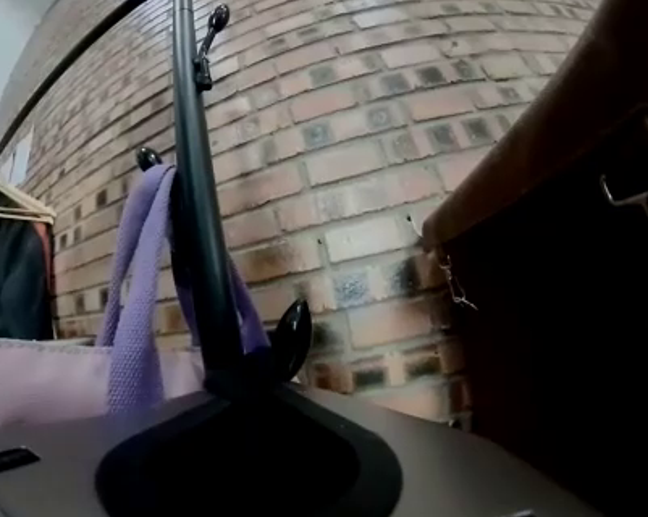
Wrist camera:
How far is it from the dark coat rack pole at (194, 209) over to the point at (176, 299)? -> They're about 31.6 centimeters apart.
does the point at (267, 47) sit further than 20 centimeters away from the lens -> Yes.
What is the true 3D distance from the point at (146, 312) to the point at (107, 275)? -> Roughly 46.9 centimeters in a straight line.
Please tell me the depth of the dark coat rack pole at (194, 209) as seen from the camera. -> I'd estimate 13.6 centimeters.
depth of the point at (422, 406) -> It's roughly 33.0 centimeters from the lens.
